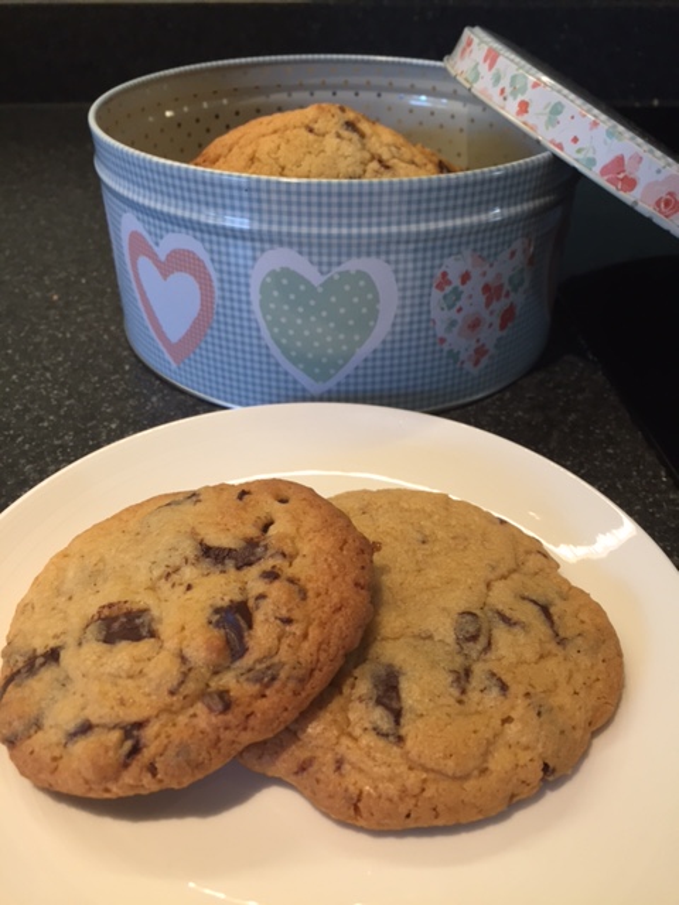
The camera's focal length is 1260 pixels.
To grasp the cookie on plate @ 450,673, what opening width is needed?
Around 3.7 in.

What's the span of the chocolate chip @ 388,696 along its longest direction?
Around 0.8 in.

Is it the chocolate chip @ 388,696 or the light blue gingham tin @ 327,242 that's closer to the camera?
The chocolate chip.

How much distance separates the camera from the cookie on plate @ 450,673?
Around 13.7 in.

